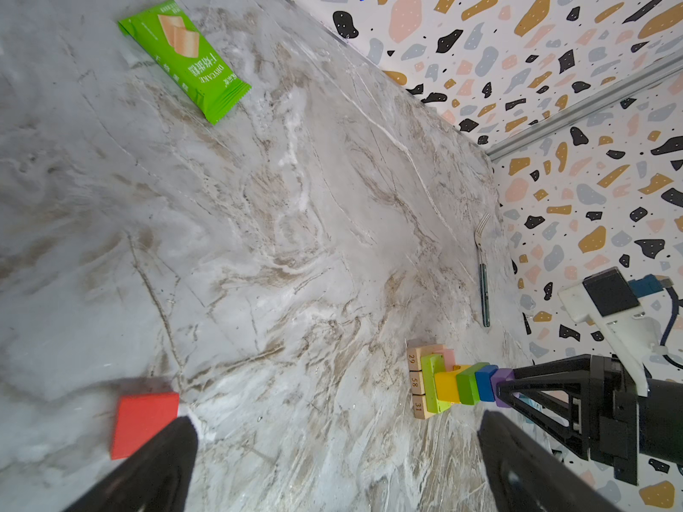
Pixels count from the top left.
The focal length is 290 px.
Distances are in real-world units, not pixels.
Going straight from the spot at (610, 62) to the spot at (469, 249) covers 0.433 meters.
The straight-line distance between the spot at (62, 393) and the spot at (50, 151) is 0.132 meters.
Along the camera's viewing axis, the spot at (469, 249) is 0.560 meters out.
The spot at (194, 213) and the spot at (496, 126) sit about 0.750 meters from each other.
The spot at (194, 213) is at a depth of 0.224 meters.
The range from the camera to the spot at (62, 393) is 0.154 meters.
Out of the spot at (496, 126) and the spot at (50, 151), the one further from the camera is the spot at (496, 126).
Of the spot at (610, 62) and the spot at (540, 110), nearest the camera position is the spot at (610, 62).
